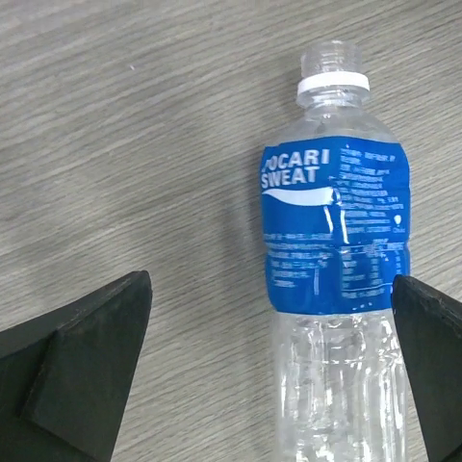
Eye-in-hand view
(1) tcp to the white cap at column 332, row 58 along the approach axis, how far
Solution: Roughly 0.12 m.
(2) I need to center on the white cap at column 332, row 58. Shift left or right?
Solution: Right.
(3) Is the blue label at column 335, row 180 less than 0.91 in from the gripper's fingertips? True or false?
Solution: False.
